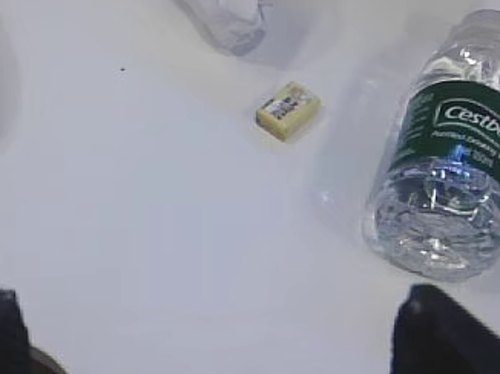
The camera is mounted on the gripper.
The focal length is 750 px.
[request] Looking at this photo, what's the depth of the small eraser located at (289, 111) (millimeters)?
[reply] 419 millimeters
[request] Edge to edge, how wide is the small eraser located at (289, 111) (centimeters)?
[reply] 2.4 centimeters
